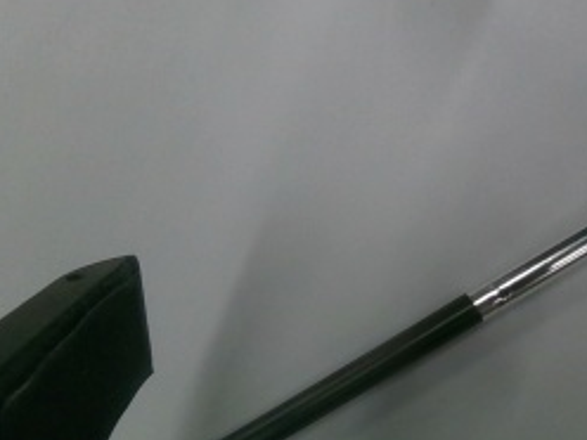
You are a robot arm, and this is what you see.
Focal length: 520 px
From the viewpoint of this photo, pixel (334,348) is 0.126 meters away.
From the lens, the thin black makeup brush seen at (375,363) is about 0.122 meters away.
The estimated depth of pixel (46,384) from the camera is 0.065 meters.
